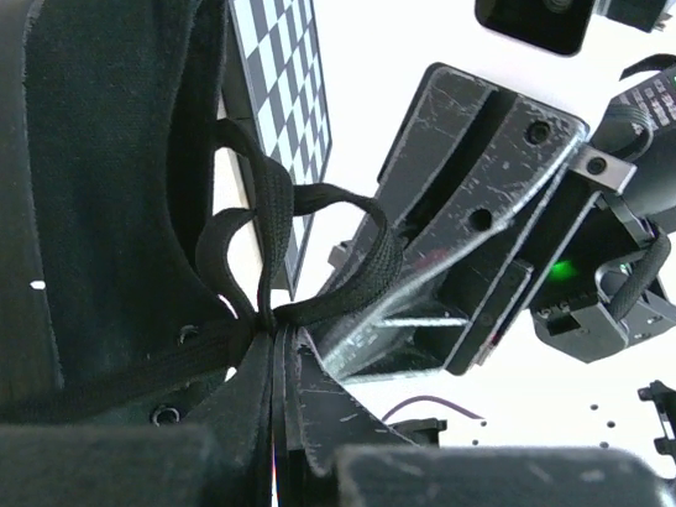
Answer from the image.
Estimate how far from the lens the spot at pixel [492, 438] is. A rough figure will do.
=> 55 cm.
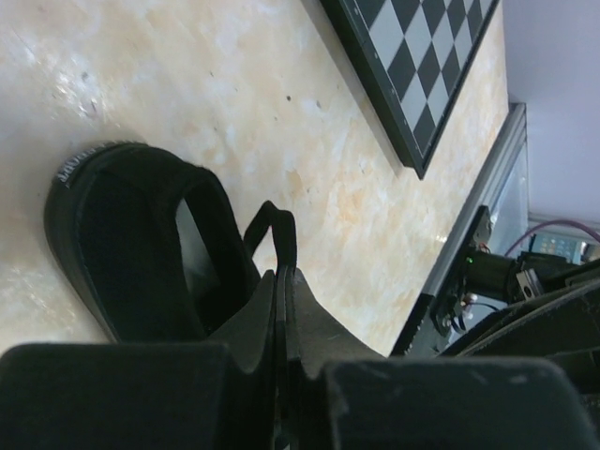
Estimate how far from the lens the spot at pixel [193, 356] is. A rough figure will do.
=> 3 cm.
